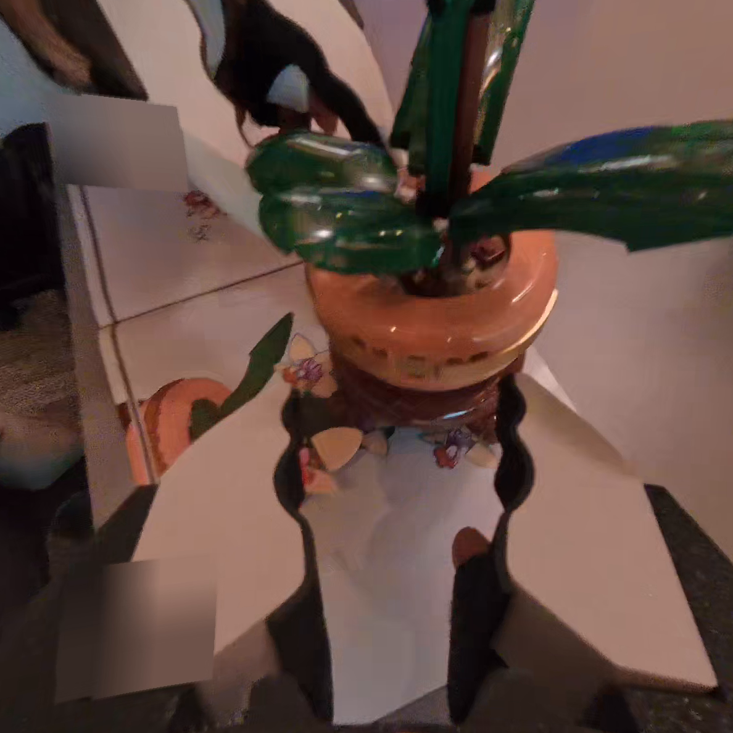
How far apart, point to point, are pixel 76,305 and pixel 596,60?
a: 56.7 centimeters
b: 34.5 centimeters
Answer: b
Which has the lower depth value, pixel 76,305 or pixel 596,60?
a: pixel 596,60
b: pixel 76,305
Answer: b
What's the extra depth of pixel 287,182 beyond pixel 437,66?
a: 1.0 centimeters
b: 2.0 centimeters
c: 0.5 centimeters
d: 4.1 centimeters
Answer: d
How far would I have to move to get from pixel 456,40 to pixel 287,182 in a straight line?
a: 6.2 centimeters
b: 8.8 centimeters
Answer: a
What's the camera depth reading for pixel 456,40?
a: 17.7 centimeters
b: 10.2 centimeters
c: 5.8 centimeters
d: 30.9 centimeters
Answer: b
What's the depth of pixel 324,92 in this frame?
a: 44.3 centimeters
b: 20.5 centimeters
Answer: b
What's the distance from my viewpoint to pixel 250,288?
a: 24.9 centimeters
b: 16.1 centimeters
Answer: a
Quick check: how far is pixel 250,288 from pixel 437,66?
a: 15.9 centimeters
b: 27.2 centimeters
c: 9.3 centimeters
d: 46.6 centimeters
Answer: a
